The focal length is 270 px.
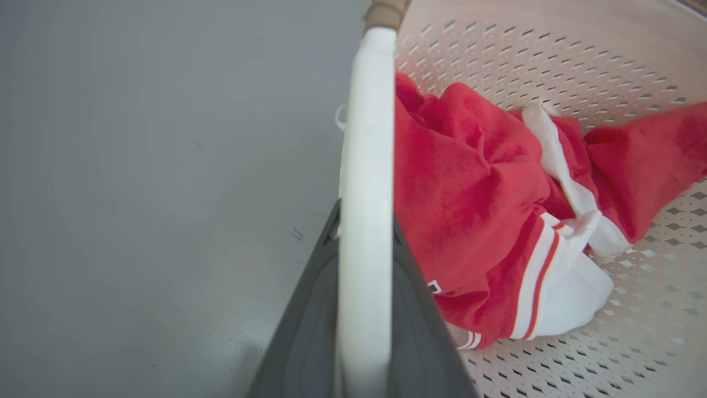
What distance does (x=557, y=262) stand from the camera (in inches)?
6.60

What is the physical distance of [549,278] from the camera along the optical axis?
6.60 inches

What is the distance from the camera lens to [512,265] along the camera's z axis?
0.16 metres
